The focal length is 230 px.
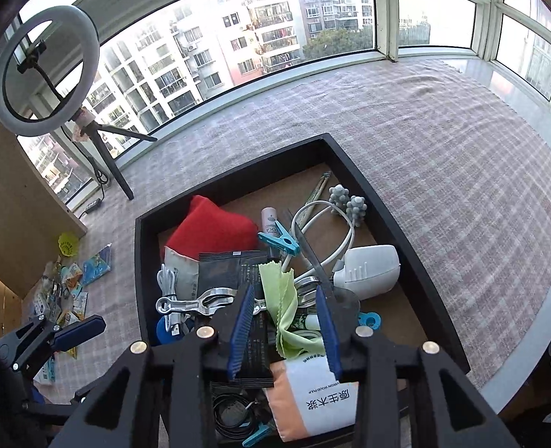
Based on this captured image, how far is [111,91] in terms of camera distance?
0.363 meters

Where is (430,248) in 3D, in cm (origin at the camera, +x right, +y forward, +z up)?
(19.3, 23.7, -3.0)

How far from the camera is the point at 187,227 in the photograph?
275 mm

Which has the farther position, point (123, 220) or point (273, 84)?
point (273, 84)

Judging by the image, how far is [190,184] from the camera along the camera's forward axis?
1.257 feet

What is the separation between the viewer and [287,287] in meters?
0.198

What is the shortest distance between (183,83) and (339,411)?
24.94 inches

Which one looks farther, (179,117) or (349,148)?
(179,117)

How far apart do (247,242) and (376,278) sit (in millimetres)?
144

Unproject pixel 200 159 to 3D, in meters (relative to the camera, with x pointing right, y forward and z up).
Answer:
(-0.144, 0.411, 0.123)

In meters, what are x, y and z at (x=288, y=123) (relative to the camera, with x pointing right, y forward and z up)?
(0.024, 0.407, 0.192)

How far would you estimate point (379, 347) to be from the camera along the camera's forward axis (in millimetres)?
65

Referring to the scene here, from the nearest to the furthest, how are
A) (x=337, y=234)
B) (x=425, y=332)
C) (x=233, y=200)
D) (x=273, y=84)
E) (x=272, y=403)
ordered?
(x=272, y=403)
(x=425, y=332)
(x=337, y=234)
(x=233, y=200)
(x=273, y=84)

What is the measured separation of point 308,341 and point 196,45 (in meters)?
0.578

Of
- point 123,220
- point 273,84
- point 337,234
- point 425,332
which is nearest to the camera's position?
point 425,332

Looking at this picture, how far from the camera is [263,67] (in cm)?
47.6

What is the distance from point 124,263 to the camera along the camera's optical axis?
33.4 centimetres

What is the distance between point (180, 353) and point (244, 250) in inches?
7.66

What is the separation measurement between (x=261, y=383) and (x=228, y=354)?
0.141 metres

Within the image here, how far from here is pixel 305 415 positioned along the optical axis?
5.69 inches

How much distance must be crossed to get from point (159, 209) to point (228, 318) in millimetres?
273

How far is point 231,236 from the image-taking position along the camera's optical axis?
26.0cm

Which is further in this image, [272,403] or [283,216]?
[283,216]
